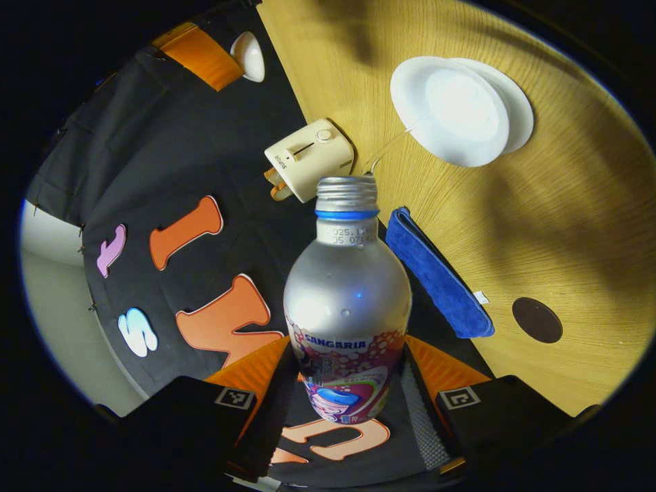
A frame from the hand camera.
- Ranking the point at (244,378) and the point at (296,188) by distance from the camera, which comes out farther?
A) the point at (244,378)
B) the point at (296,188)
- B
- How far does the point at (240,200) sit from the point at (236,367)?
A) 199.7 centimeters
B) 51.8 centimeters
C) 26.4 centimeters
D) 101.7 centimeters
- B
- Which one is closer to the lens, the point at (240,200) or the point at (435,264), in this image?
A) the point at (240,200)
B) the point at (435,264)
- B
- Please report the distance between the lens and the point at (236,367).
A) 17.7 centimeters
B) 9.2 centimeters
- B
